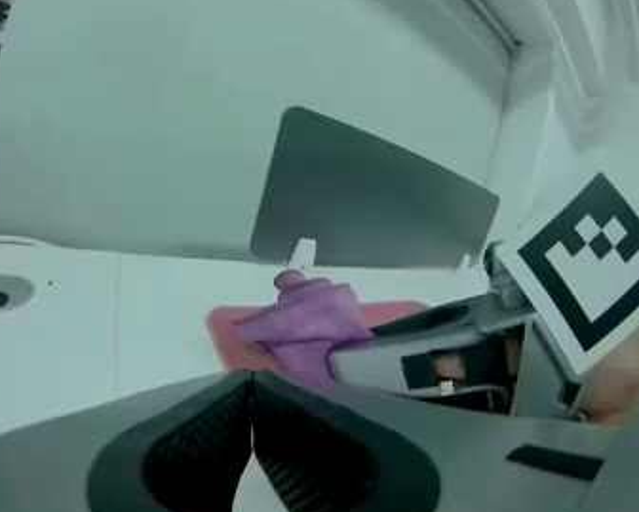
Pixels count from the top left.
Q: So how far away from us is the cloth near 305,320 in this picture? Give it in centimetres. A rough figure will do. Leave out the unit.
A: 20
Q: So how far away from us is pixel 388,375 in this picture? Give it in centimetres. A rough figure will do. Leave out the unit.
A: 17
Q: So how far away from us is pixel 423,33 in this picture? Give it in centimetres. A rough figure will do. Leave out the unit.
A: 79
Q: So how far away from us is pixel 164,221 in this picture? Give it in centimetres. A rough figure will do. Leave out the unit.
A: 58
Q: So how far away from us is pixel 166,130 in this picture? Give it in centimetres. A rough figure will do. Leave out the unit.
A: 50
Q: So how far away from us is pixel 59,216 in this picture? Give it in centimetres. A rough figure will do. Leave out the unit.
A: 43
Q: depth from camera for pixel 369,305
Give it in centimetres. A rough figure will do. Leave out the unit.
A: 44
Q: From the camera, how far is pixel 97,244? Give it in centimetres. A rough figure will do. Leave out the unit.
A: 51
